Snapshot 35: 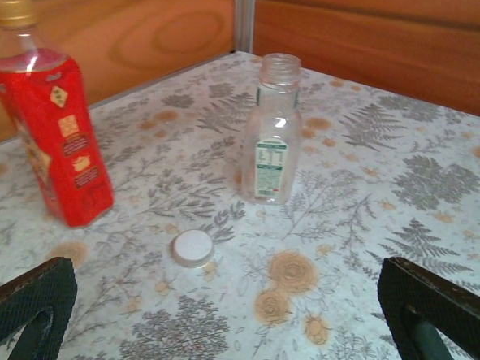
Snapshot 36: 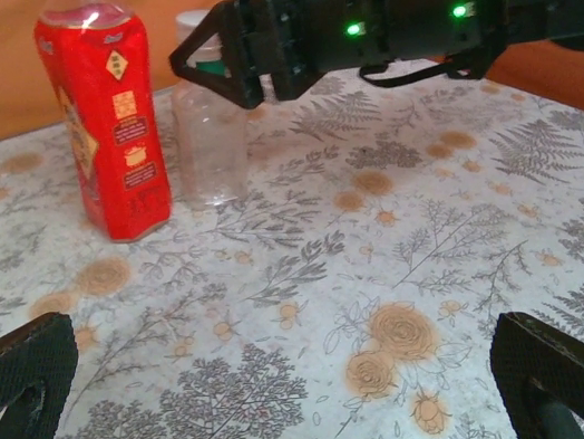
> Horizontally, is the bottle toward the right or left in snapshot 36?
left
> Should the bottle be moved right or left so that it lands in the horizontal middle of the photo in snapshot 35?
right
